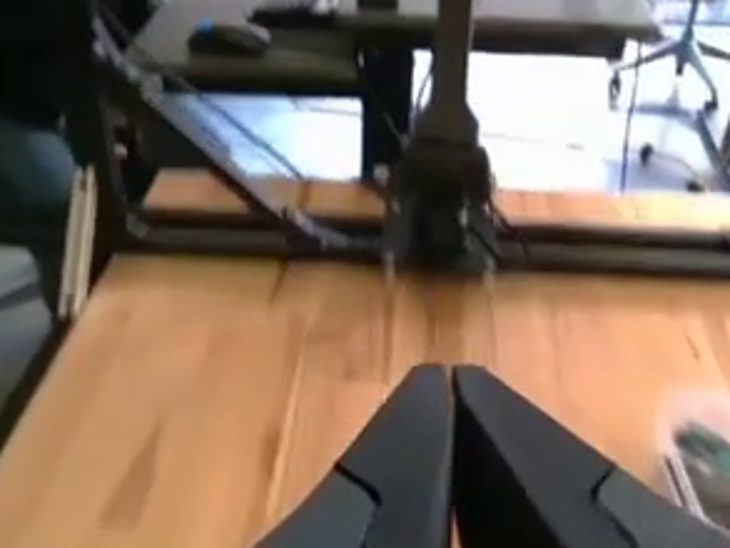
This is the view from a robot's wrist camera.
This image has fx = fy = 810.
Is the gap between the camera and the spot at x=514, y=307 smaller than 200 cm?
Yes
